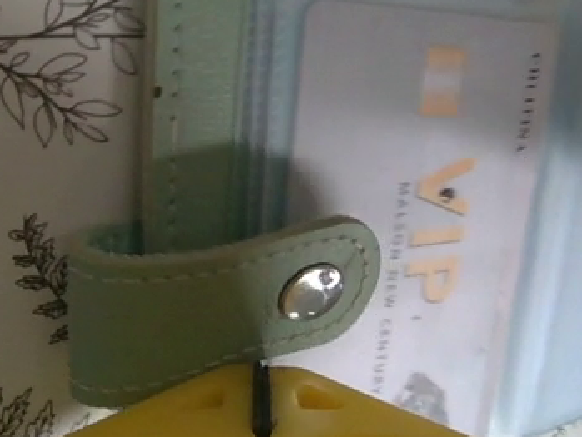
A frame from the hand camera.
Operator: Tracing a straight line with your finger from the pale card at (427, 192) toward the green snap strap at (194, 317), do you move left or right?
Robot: Left
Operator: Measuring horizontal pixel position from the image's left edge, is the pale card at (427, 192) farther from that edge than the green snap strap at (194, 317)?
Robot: Yes
